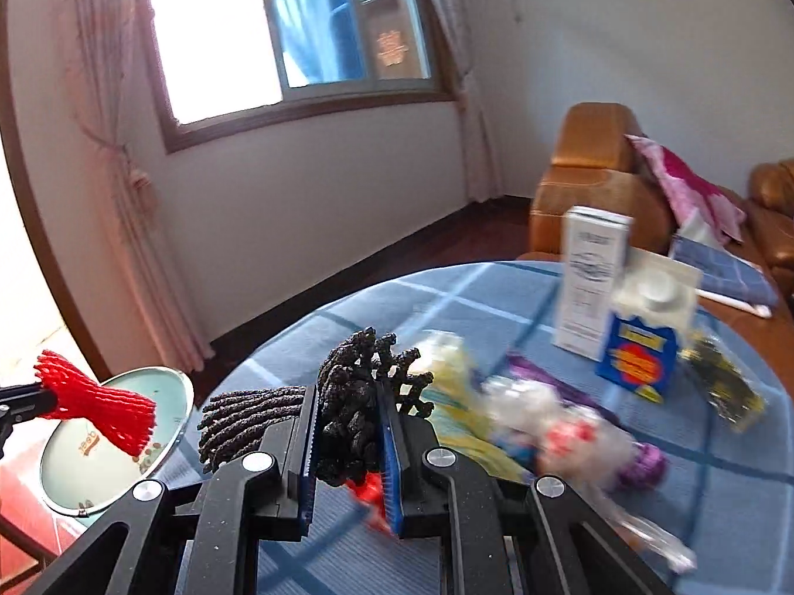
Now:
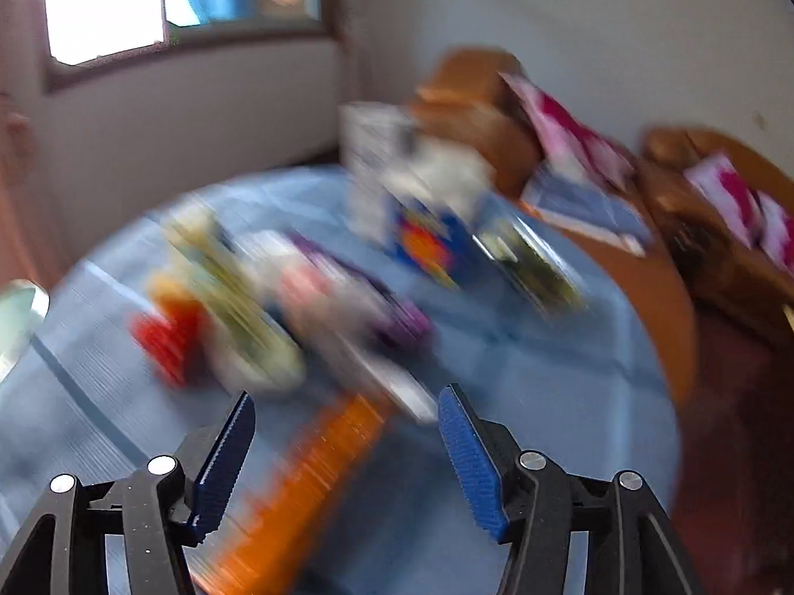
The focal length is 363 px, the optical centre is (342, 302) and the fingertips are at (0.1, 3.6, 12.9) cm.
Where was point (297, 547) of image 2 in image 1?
out of view
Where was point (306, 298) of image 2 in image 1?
[568, 449]
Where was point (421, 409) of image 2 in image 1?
[682, 561]
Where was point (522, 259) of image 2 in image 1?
[711, 364]
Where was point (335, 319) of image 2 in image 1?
[593, 468]
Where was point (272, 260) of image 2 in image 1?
[523, 402]
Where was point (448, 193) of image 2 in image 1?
[668, 310]
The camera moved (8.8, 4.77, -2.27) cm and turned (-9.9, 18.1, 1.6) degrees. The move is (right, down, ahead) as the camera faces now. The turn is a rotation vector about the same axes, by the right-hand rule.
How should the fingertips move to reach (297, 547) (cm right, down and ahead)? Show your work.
Same point in image 1: out of view, so can't triangulate
Depth by eye ≈ 13.6 cm
Right of the camera ≈ -2.0 cm
Down from the camera ≈ 11.2 cm
From the fingertips = (right, down, depth) − fingertips = (-2.0, 11.2, 13.6) − (0.1, 3.6, 12.9) = (-2.1, 7.6, 0.7) cm
Between the fingers? no
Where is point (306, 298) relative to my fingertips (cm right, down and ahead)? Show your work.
Same point in image 1: (568, 449)
Lens distortion: too large to triangulate
Depth by eye ≈ 21.3 cm
Right of the camera = (x − centre x) × depth / focal length = (306 − 342) × 21.3 / 363 = -2.1 cm
Down from the camera = (y − centre y) × depth / focal length = (298 − 302) × 21.3 / 363 = -0.2 cm
From the fingertips = (right, down, depth) − fingertips = (-2.1, -0.2, 21.3) − (0.1, 3.6, 12.9) = (-2.2, -3.8, 8.4) cm
Between the fingers? no
